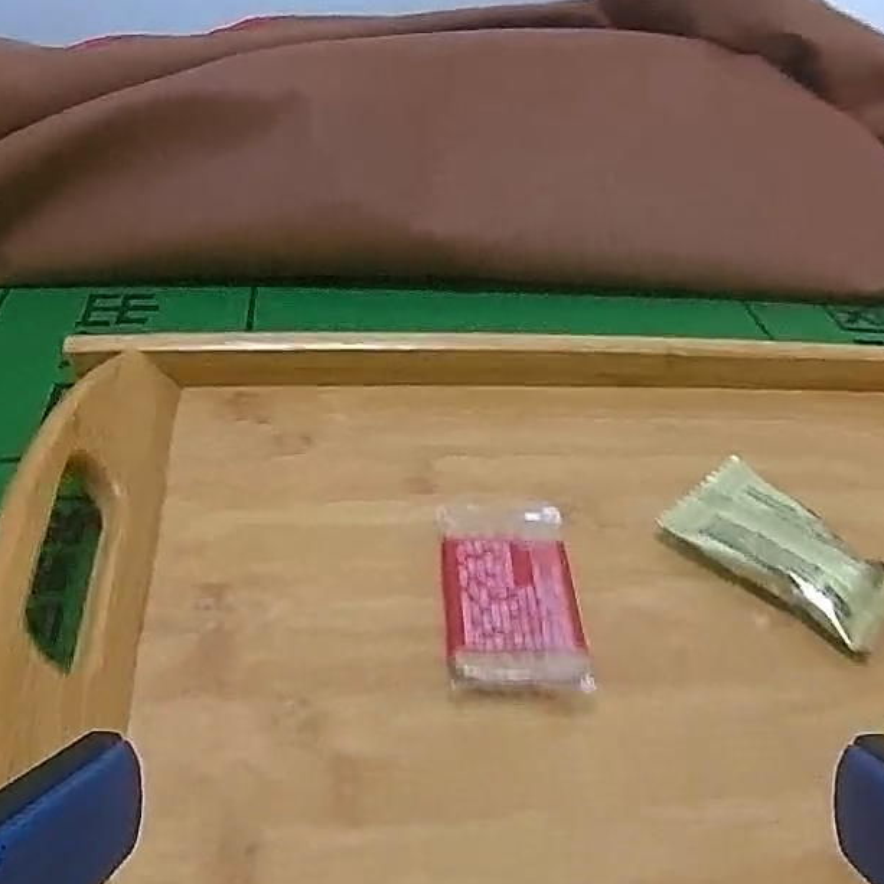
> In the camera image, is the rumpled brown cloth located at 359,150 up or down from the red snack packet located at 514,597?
up
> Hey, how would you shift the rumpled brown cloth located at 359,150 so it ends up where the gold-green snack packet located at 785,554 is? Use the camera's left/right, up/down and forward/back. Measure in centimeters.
right by 14.9 cm; down by 17.3 cm; back by 16.0 cm
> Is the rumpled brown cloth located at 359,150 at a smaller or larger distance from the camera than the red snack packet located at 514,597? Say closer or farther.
farther
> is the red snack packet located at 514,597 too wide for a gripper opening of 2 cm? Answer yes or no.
yes
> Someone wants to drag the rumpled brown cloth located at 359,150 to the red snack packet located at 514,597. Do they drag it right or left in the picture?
right
